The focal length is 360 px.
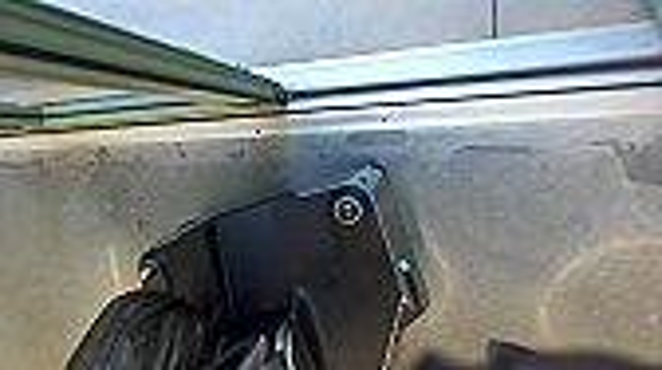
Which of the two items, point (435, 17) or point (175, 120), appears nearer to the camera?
point (435, 17)

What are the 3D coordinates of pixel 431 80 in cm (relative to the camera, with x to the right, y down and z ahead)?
(24.9, -25.7, 87.6)

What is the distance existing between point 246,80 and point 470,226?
646 millimetres

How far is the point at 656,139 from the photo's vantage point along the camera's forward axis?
763 mm

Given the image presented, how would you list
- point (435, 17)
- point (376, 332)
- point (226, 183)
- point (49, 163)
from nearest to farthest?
point (376, 332) < point (435, 17) < point (226, 183) < point (49, 163)

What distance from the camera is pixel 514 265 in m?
0.887

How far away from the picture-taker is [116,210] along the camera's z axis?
123.7 cm

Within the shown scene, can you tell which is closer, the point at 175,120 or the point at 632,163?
the point at 632,163

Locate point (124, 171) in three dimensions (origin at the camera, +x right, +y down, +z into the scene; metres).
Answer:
(-0.695, -0.047, 1.202)

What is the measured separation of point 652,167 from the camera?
2.539 feet

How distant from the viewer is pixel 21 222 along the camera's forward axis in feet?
4.571

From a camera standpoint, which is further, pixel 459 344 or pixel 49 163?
pixel 49 163

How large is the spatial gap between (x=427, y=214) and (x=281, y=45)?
23.95 inches

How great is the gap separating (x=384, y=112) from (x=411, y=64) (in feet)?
0.433

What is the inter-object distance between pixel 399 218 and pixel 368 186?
0.608ft

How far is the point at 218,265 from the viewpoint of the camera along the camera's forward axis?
0.828 m

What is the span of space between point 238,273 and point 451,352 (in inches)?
24.18

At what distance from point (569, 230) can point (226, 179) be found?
92.3cm

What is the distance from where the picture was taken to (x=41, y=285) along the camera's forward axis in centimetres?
142.1

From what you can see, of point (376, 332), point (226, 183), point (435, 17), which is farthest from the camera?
point (226, 183)

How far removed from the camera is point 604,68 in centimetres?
76.8

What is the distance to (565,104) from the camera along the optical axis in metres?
0.802

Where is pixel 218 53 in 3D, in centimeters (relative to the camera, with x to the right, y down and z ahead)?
(-32.8, -38.9, 104.9)
